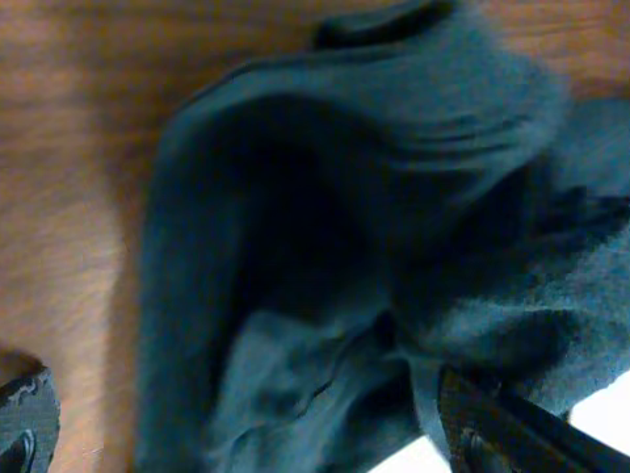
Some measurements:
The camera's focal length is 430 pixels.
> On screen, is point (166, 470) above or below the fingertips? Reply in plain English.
Point (166, 470) appears below the fingertips in the image.
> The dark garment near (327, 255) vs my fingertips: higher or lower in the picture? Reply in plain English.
The dark garment near (327, 255) is higher in the picture.
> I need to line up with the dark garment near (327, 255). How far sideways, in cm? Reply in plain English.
The left/right gap between the gripper fingers and the dark garment near (327, 255) measures 2.1 cm to the right.
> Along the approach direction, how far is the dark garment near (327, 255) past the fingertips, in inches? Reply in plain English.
Looking down the gripper's axis, the fingertips are behind the dark garment near (327, 255) by 1.3 in.
